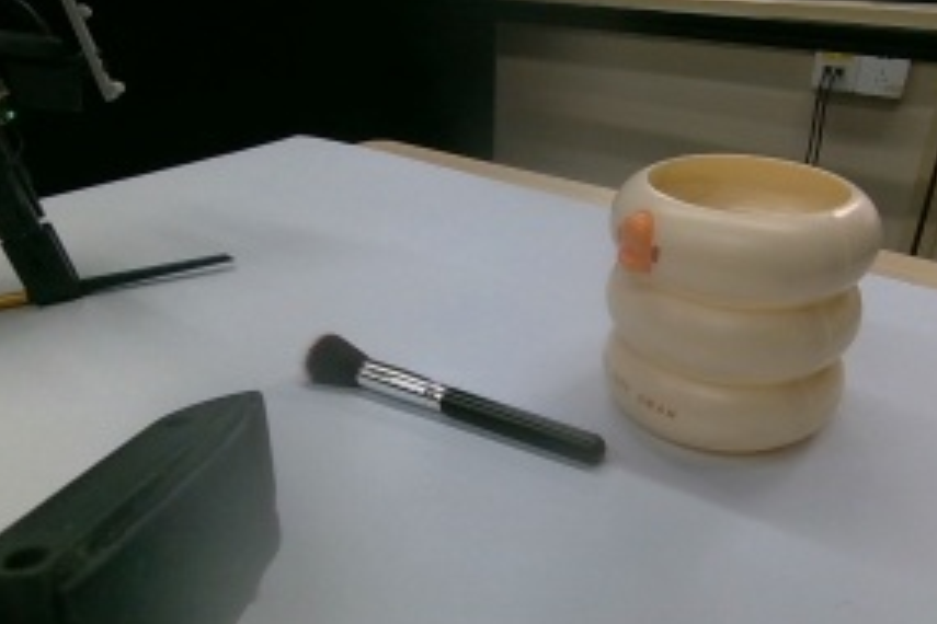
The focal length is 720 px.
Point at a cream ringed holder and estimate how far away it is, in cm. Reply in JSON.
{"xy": [734, 293], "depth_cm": 24.6}
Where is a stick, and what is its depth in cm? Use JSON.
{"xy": [159, 270], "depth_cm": 42.0}
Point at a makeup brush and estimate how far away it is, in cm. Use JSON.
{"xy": [448, 405], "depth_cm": 30.1}
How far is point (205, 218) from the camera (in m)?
0.51
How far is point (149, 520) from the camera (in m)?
0.06
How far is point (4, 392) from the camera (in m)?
0.32
